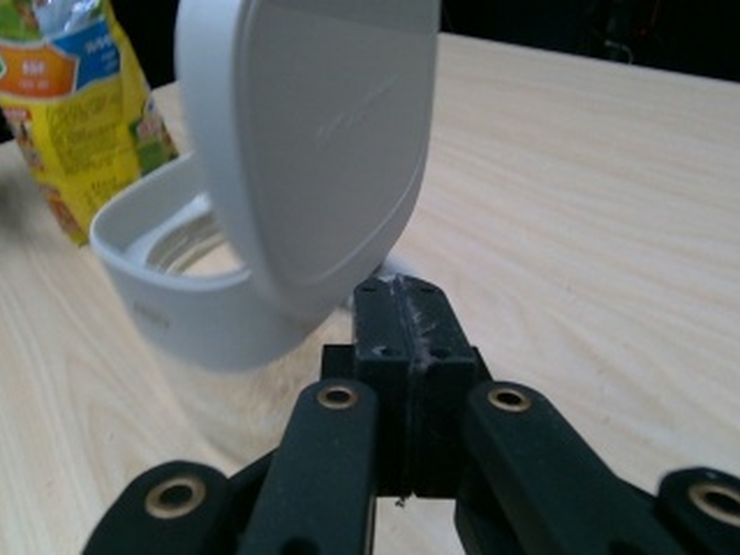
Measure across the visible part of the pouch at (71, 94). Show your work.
Real size ≈ 8.2 cm
Edge pixels: (10, 125), (136, 62)
Size in pixels = √((136 − 10)² + (125 − 62)²) = 141 px
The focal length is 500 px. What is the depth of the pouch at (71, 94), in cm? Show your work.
Distance from the camera = focal length × real size / size in pixels = 500 × 8.2 / 141 = 29.1 cm
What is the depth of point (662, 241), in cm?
27.9
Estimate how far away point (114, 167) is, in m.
0.30
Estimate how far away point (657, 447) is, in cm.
19.1
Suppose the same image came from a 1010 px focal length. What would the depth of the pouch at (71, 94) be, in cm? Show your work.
Distance from the camera = focal length × real size / size in pixels = 1010 × 8.2 / 141 = 58.7 cm
